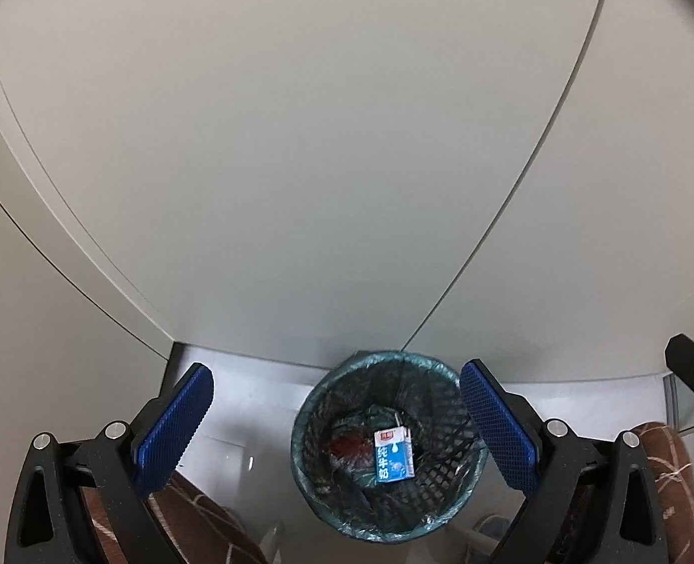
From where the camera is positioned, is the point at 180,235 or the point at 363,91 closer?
the point at 363,91

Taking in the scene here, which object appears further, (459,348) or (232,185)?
(459,348)

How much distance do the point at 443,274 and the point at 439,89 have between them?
16.6cm

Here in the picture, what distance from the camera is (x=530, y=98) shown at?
4.54 inches

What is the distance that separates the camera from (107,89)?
0.383 ft

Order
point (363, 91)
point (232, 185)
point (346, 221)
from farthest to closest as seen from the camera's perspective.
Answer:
1. point (346, 221)
2. point (232, 185)
3. point (363, 91)

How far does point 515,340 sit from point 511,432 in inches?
13.80

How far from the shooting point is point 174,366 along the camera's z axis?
639 mm

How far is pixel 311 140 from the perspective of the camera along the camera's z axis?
160 mm

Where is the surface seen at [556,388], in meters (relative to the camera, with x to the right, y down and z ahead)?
(0.554, 0.277, 0.637)

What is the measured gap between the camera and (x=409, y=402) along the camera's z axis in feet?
1.72

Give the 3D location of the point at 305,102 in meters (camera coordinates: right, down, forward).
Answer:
(-0.021, -0.093, 0.139)

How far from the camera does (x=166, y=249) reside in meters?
0.27

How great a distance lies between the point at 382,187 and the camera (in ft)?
0.61

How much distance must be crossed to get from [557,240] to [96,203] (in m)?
0.40

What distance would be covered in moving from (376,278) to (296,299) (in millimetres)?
98

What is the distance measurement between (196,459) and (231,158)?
2.129 feet

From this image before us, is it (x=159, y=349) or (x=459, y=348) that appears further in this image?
(x=159, y=349)

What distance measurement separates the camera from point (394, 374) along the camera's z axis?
18.31 inches

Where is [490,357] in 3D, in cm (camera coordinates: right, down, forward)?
(22.5, 11.6, 43.2)

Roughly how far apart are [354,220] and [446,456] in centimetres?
42.3

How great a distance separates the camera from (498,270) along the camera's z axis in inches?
9.60

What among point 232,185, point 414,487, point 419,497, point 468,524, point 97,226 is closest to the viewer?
point 232,185
